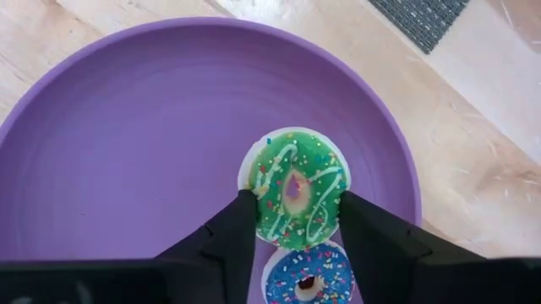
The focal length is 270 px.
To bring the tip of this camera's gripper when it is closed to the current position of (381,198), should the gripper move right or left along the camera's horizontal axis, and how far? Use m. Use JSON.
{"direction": "right", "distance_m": 0.044}

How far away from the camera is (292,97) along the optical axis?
130mm

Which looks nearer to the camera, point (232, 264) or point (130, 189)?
point (232, 264)

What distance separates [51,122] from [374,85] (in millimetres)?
144

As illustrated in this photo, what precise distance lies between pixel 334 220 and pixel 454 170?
91 millimetres

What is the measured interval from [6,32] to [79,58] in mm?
48

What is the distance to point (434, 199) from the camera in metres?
0.152

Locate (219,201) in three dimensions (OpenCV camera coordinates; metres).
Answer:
(-0.027, 0.024, 0.137)

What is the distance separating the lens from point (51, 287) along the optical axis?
0.036m

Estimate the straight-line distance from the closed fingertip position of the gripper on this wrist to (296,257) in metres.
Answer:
0.040

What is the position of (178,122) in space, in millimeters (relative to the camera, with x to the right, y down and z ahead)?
(-44, -15, 128)

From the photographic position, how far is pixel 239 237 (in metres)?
0.074

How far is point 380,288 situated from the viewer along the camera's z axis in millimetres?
74

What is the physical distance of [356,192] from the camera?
5.47 inches

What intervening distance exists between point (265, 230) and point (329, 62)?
0.251ft

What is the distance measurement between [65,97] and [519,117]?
22.0 cm

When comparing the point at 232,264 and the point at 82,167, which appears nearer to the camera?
the point at 232,264

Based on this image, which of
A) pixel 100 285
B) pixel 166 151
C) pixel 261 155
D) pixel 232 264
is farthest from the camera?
pixel 166 151

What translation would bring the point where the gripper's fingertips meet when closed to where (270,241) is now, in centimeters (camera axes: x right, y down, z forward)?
(-1.2, 1.5, -0.6)

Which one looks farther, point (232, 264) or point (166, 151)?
point (166, 151)

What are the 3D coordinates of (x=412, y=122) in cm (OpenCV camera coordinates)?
(7.2, -1.6, 14.3)

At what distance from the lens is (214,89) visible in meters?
0.125

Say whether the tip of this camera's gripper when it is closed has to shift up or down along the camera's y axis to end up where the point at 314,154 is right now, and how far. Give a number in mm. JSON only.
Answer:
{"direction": "up", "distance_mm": 18}

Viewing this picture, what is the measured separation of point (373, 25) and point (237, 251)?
0.398 ft

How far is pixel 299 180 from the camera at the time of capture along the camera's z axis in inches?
3.98

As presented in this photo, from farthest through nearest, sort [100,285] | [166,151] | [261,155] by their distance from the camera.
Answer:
[166,151]
[261,155]
[100,285]

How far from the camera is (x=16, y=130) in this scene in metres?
0.104
